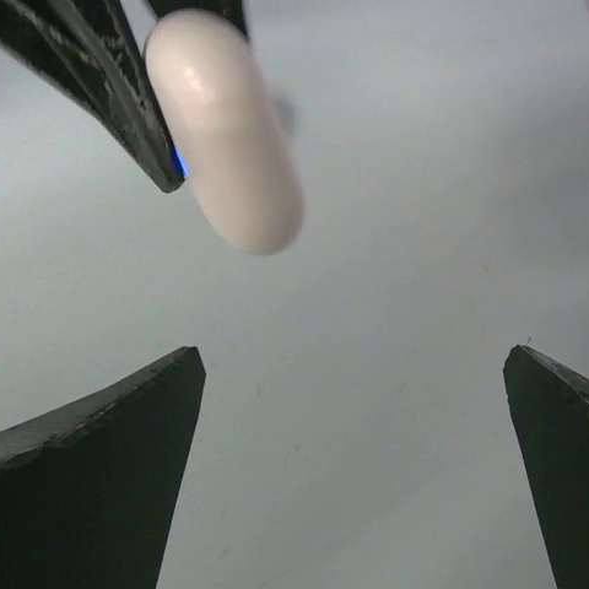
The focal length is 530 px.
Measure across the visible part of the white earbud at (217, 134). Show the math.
True size ≈ 3.0 cm
Opposite edges: (176, 150), (276, 113)
Size in pixels = √((276 - 176)² + (150 - 113)²) = 107 px
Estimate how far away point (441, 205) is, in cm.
45.9
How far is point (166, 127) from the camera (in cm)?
14.3
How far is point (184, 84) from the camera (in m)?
0.13
